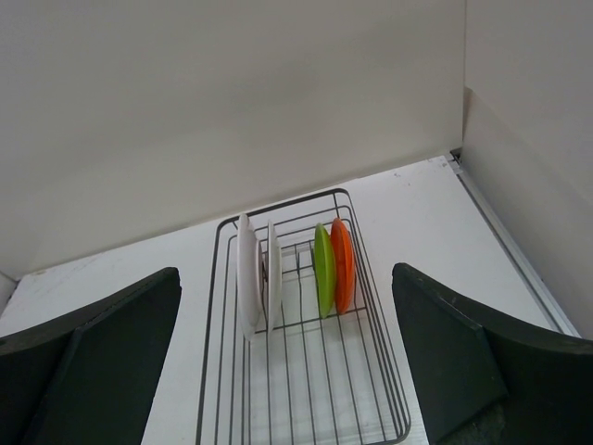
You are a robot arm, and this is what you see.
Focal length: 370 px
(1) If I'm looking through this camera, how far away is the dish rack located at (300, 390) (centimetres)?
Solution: 53.4 cm
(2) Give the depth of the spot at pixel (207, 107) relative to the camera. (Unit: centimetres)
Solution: 68.0 cm
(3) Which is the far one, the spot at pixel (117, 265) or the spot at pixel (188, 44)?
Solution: the spot at pixel (117, 265)
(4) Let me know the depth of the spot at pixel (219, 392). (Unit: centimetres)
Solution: 56.9 cm
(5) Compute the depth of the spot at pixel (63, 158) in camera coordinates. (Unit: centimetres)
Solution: 73.0 cm
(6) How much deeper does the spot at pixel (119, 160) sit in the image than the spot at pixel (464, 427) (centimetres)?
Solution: 65.9 cm
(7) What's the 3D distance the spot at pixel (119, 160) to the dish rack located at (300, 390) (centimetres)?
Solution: 56.6 cm
